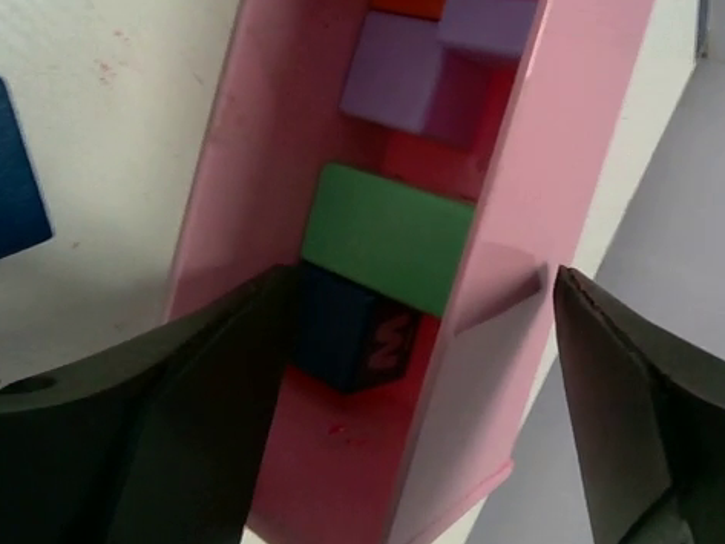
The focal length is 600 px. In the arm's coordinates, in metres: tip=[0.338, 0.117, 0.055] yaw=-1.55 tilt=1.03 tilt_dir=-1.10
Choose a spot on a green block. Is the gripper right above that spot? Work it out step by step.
Green block: pixel (393, 236)
Spot straight below the gripper: (358, 254)
Gap right in the picture ≈ 0.007 m
Gap up in the picture ≈ 0.004 m
Picture right, in the arm's axes = (cos(yaw), sin(yaw)) = (cos(-1.55), sin(-1.55)) = (0.021, -1.000)
Picture up, in the arm's axes = (-sin(yaw), cos(yaw)) = (1.000, 0.021)
Move = gap right · picture right + gap up · picture up = 0.007 · (0.021, -1.000) + 0.004 · (1.000, 0.021) = (0.004, -0.007) m
Goal = tip + move = (0.338, 0.117) + (0.004, -0.007) = (0.342, 0.110) m
Distance to move = √(0.004² + (-0.007)²) = 0.008 m
Lined up (within 0.02 m)? 0.008 < 0.02, so yes
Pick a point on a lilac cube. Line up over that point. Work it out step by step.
Lilac cube: pixel (410, 86)
Spot straight below the gripper: (358, 254)
Gap right in the picture ≈ 0.024 m
Gap up in the picture ≈ 0.040 m
Picture right, in the arm's axes = (cos(yaw), sin(yaw)) = (cos(-1.55), sin(-1.55)) = (0.021, -1.000)
Picture up, in the arm's axes = (-sin(yaw), cos(yaw)) = (1.000, 0.021)
Move = gap right · picture right + gap up · picture up = 0.024 · (0.021, -1.000) + 0.040 · (1.000, 0.021) = (0.041, -0.023) m
Goal = tip + move = (0.338, 0.117) + (0.041, -0.023) = (0.379, 0.094) m
Distance to move = √(0.041² + (-0.023)²) = 0.047 m
Lined up before moving (within 0.02 m)? 0.047 ≥ 0.02, so no
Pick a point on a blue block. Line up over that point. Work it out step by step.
Blue block: pixel (5, 221)
Spot straight below the gripper: (358, 254)
Gap right in the picture ≈ -0.069 m
Gap up in the picture ≈ 0.038 m
Picture right, in the arm's axes = (cos(yaw), sin(yaw)) = (cos(-1.55), sin(-1.55)) = (0.021, -1.000)
Picture up, in the arm's axes = (-sin(yaw), cos(yaw)) = (1.000, 0.021)
Move = gap right · picture right + gap up · picture up = -0.069 · (0.021, -1.000) + 0.038 · (1.000, 0.021) = (0.037, 0.070) m
Goal = tip + move = (0.338, 0.117) + (0.037, 0.070) = (0.375, 0.187) m
Distance to move = √(0.037² + 0.070²) = 0.079 m
Lined up before moving (within 0.02 m)? 0.079 ≥ 0.02, so no
